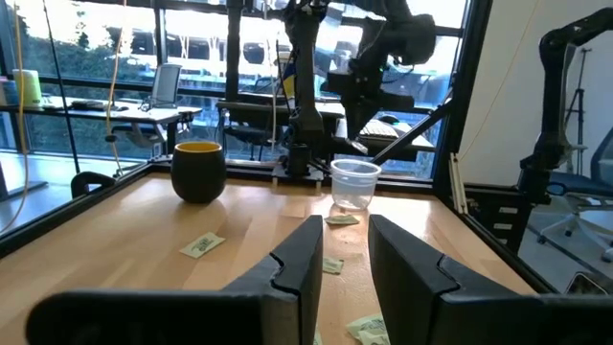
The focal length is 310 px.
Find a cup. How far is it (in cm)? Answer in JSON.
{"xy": [198, 161], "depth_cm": 57.0}
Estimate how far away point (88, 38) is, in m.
3.024
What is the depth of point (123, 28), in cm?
299.2
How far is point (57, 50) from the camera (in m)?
3.026
